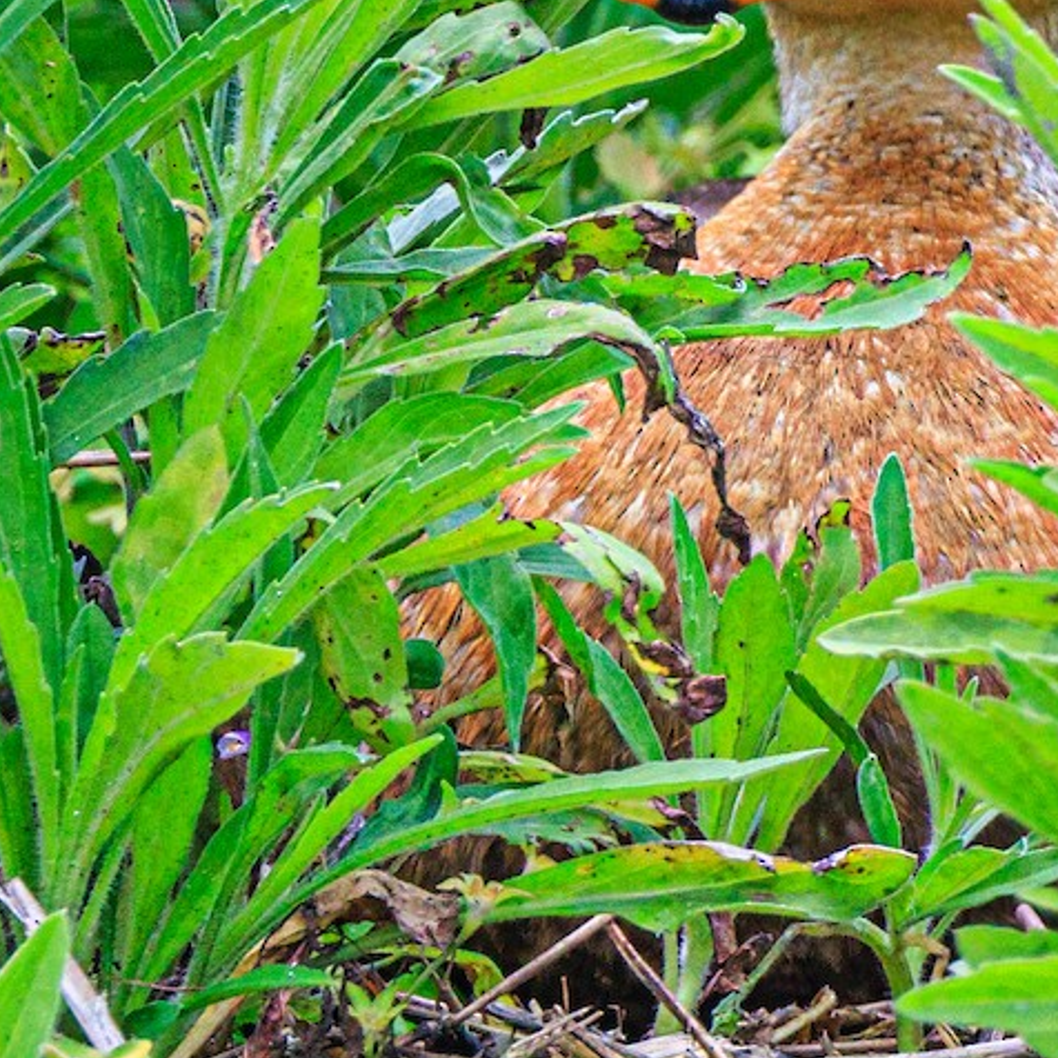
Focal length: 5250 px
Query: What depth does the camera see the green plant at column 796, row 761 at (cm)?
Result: 52.8 cm
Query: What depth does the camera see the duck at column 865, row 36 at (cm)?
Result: 72.7 cm
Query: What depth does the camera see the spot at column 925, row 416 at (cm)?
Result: 65.5 cm
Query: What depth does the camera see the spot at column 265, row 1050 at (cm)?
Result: 51.1 cm
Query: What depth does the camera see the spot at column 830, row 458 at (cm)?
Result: 64.9 cm
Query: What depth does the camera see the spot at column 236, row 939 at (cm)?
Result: 50.2 cm
